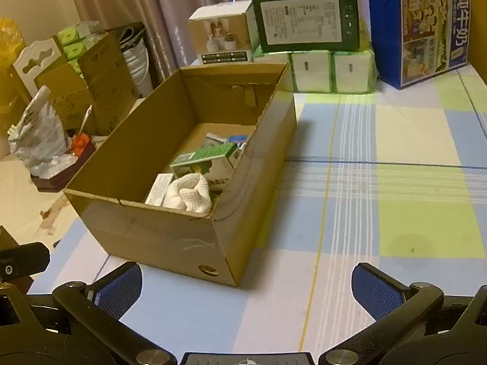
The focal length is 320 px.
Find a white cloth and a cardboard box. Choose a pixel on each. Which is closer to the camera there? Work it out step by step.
White cloth: at (189, 191), depth: about 40.2 cm
Cardboard box: at (225, 100), depth: about 58.8 cm
Depths: 40.2 < 58.8
Answer: white cloth
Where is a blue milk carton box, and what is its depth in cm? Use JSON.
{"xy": [420, 17], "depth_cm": 52.1}
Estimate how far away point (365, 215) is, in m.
0.41
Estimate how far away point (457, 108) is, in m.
0.54
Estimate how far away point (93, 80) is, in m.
1.19
